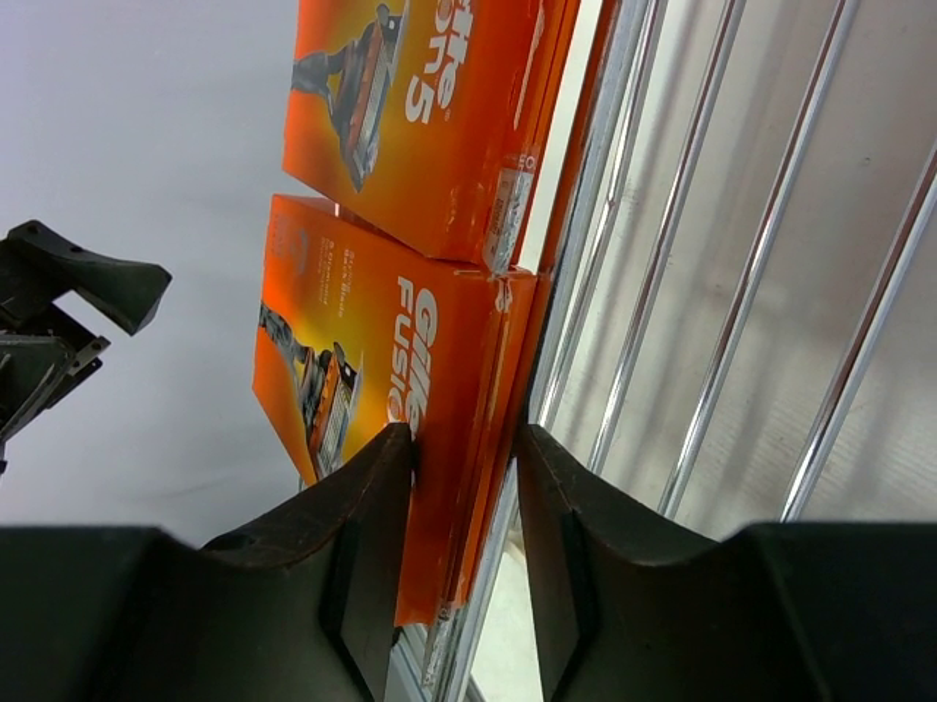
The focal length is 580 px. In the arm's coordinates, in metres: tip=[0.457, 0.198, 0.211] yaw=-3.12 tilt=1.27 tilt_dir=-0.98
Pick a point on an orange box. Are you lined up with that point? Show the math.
Orange box: at (378, 335)
Going straight down, the gripper lands at: (855, 409)
Gap right in the picture: about -0.018 m
Gap up in the picture: about 0.023 m
Picture right, in the arm's axes = (cos(yaw), sin(yaw)) = (cos(-3.12), sin(-3.12)) = (-1.000, -0.022)
Picture up, in the arm's axes = (-sin(yaw), cos(yaw)) = (0.022, -1.000)
Move = gap right * picture right + gap up * picture up = -0.018 * (-1.000, -0.022) + 0.023 * (0.022, -1.000) = (0.019, -0.023) m
New position = tip + move = (0.457, 0.198) + (0.019, -0.023) = (0.476, 0.175) m
Length of the move = sqrt(0.019^2 + (-0.023)^2) = 0.030 m
Lined up (within 0.02 m)? 0.030 >= 0.02, so no
